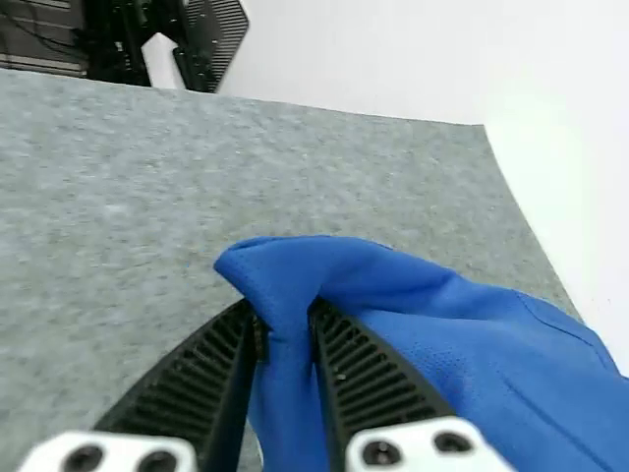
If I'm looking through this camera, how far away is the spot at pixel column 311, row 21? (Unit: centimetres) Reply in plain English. Depth: 73.7 cm.
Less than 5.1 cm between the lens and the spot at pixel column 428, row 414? Nope
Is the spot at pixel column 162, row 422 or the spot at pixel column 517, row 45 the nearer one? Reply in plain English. That would be the spot at pixel column 162, row 422.
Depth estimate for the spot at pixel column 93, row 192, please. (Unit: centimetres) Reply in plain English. Maybe 30.8 cm.
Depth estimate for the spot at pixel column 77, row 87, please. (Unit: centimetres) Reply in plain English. 35.0 cm.
